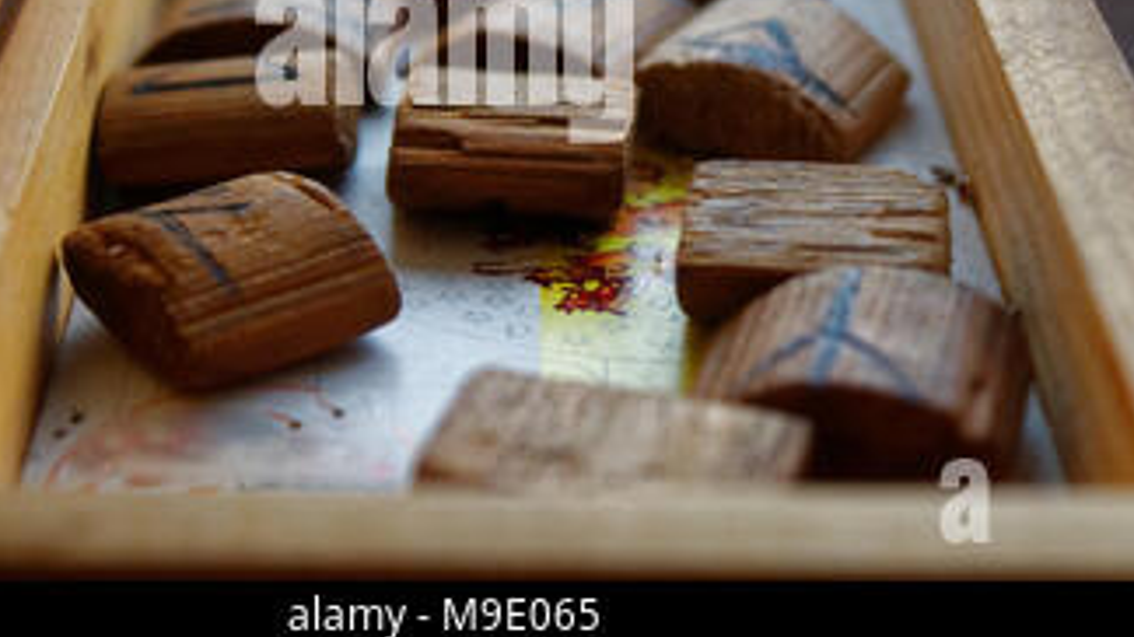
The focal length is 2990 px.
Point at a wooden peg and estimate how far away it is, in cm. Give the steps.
Location: (600, 439)
Opposite edges: (432, 435), (806, 442)
Size in pixels = sqrt((806 - 432)^2 + (442 - 435)^2) = 374 px
Actual size ≈ 2.4 cm
Depth = focal length * actual size / size in pixels = 2990 * 2.4 / 374 = 19.2 cm
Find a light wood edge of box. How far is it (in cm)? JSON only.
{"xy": [547, 540], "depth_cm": 17.3}
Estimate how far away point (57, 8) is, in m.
0.238
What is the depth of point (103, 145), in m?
0.242
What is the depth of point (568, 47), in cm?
25.6
